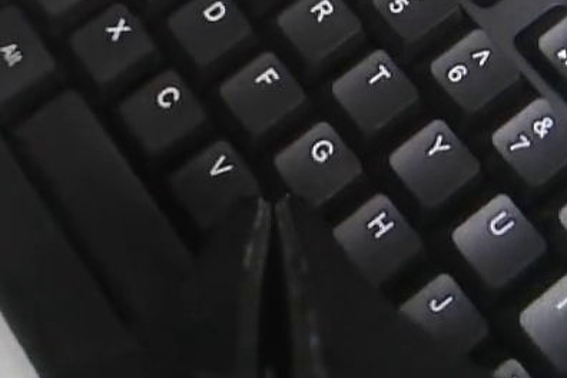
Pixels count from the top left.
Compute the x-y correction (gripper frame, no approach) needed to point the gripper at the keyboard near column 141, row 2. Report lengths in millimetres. You'd move 27 mm to the left and 37 mm up.
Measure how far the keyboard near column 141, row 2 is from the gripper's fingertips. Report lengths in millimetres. 69 mm away.
